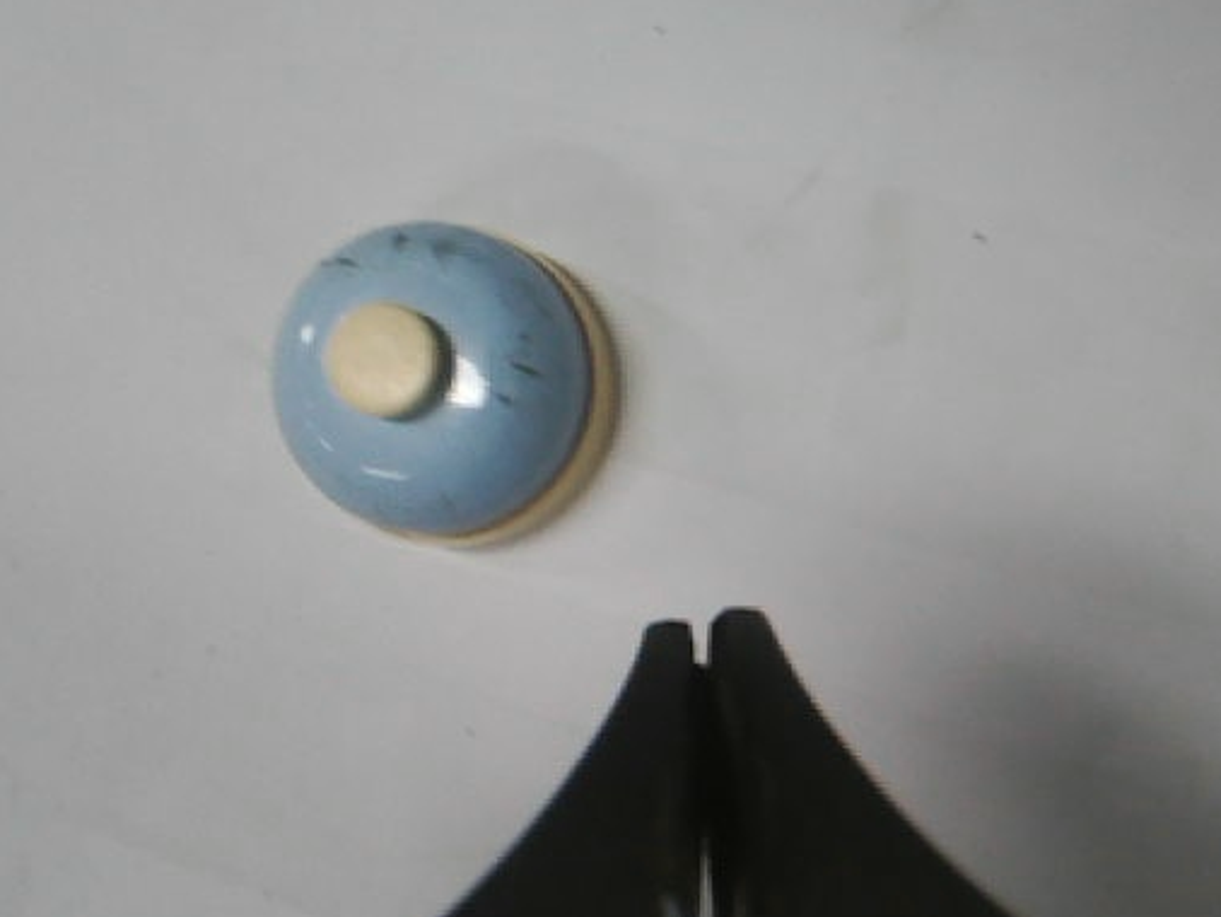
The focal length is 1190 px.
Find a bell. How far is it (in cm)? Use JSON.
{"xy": [435, 384], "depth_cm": 21.1}
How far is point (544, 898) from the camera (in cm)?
7.0
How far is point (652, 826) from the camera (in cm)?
7.8
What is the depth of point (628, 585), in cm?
24.0
